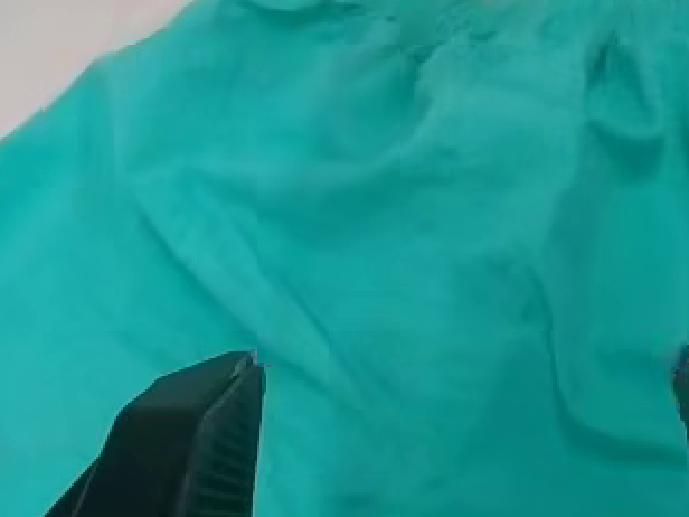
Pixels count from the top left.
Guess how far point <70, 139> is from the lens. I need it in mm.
284 mm, roughly.
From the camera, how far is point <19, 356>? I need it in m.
Roughly 0.246 m from the viewpoint.
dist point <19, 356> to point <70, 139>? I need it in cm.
7.5 cm or so.
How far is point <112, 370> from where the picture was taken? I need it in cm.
Point <112, 370> sits about 23.0 cm away.
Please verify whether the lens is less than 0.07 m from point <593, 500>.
No
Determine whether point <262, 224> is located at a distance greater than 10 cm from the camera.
Yes
